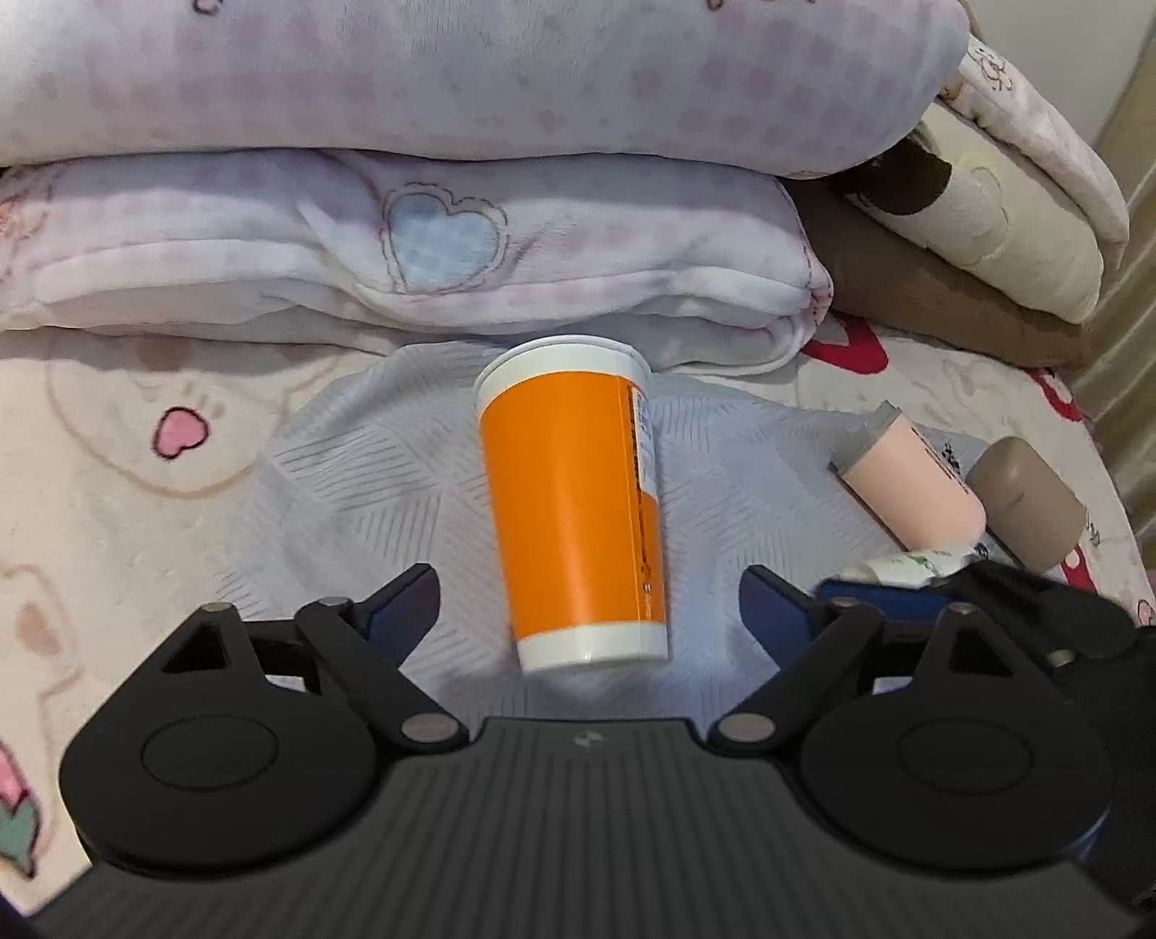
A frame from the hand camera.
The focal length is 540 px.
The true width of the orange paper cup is 6.7 centimetres.
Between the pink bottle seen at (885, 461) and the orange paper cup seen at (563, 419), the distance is 21.0 centimetres.
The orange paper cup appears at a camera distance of 21.8 centimetres.
